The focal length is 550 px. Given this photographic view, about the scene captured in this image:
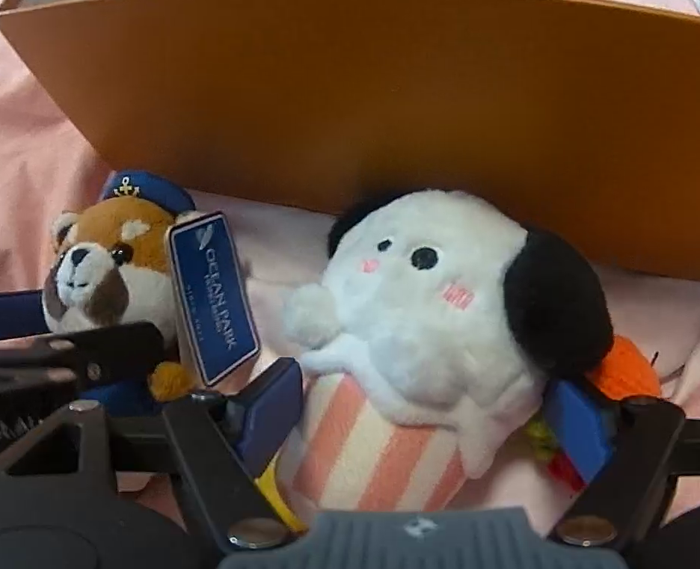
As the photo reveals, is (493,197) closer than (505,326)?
No

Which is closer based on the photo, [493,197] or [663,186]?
[663,186]

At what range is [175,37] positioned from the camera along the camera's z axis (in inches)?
6.49

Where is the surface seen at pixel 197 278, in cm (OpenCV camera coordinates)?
(-5.5, -0.2, 19.8)

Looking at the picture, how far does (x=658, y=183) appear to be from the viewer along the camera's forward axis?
0.484 feet

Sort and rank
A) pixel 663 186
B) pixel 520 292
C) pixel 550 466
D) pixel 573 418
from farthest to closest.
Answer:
pixel 550 466 → pixel 663 186 → pixel 520 292 → pixel 573 418

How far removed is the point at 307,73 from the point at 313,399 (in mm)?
95

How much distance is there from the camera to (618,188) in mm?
157

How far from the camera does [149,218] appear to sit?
20.2 centimetres

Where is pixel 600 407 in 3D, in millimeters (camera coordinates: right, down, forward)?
(46, 24, 96)

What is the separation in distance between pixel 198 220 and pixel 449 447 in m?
0.122

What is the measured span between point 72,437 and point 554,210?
0.519ft

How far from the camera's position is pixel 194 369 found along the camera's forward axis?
19.9 cm

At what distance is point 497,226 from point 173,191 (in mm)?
134

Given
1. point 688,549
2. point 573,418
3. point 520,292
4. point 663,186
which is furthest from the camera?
point 663,186

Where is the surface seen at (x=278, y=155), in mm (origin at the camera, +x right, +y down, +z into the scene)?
(-28, -49, 209)

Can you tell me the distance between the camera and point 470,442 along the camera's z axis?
0.430ft

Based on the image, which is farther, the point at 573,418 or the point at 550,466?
the point at 550,466

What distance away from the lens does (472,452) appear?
132 mm

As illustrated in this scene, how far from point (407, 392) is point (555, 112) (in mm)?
83

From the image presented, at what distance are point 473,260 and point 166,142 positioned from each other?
15.6cm

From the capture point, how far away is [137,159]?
255 millimetres

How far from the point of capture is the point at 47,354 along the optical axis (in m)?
0.137
